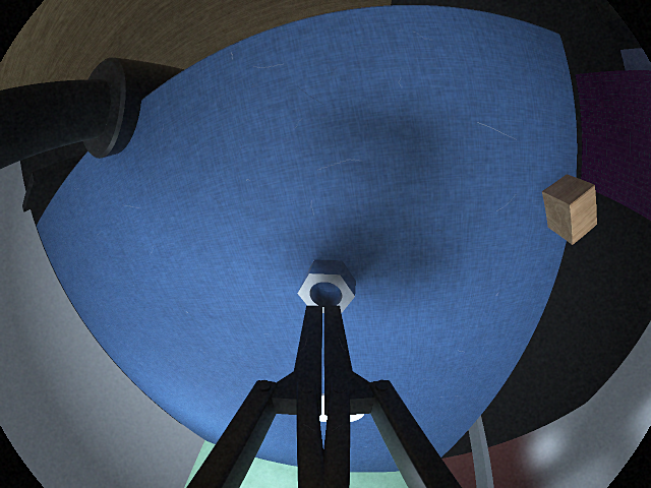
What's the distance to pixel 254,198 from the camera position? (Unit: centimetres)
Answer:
approx. 14.0 centimetres
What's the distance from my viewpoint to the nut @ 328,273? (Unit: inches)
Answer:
approx. 5.4 inches
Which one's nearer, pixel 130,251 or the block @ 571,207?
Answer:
the block @ 571,207
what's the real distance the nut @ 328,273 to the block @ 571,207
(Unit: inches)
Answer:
approx. 6.2 inches
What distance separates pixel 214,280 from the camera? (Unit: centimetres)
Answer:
approx. 17.7 centimetres
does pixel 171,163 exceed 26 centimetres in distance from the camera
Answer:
no
